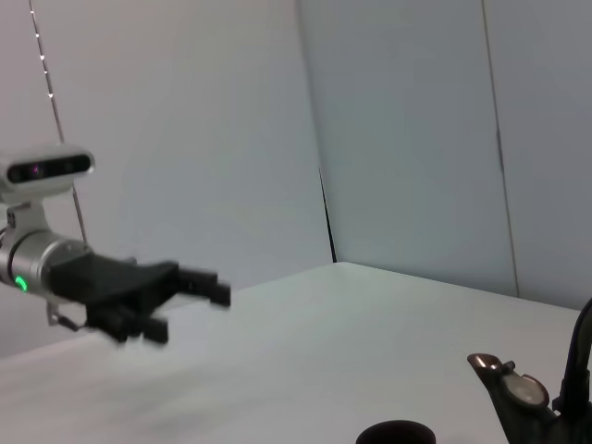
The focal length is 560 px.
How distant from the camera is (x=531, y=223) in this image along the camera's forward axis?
0.647m

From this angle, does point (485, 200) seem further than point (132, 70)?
No

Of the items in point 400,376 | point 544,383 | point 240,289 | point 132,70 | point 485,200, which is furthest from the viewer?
point 240,289

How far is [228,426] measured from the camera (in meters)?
0.471

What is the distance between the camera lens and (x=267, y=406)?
496mm

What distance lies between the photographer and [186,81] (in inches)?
32.85

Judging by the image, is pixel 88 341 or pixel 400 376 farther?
pixel 88 341

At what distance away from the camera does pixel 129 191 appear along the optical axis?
0.807 metres

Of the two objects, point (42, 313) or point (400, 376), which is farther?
point (42, 313)

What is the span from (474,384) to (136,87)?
0.597 m

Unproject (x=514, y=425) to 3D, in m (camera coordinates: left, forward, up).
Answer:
(-0.101, 0.268, -0.096)

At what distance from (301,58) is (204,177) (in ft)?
0.851

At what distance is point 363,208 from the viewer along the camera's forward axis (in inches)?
35.48

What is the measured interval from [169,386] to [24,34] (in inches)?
19.15

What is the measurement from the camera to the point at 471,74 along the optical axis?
26.23 inches

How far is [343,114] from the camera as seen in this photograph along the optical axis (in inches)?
34.94

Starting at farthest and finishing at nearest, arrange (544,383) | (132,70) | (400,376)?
(132,70) > (400,376) > (544,383)

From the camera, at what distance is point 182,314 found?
82.9 centimetres

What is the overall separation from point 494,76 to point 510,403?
1.522ft

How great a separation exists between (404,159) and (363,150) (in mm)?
89

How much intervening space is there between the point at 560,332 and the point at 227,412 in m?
0.332

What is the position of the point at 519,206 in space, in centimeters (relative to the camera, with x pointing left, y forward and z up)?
(-25.2, 65.5, 1.9)

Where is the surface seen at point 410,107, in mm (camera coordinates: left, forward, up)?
(-147, 763, 157)
